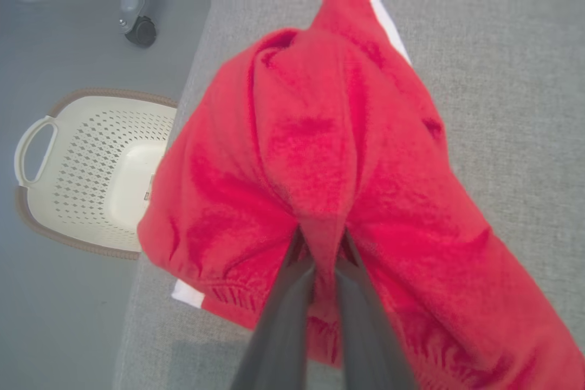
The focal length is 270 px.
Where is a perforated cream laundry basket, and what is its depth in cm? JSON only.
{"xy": [89, 162], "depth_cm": 47.8}
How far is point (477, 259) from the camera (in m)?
0.09
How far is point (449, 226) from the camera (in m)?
0.09
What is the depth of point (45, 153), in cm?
42.0
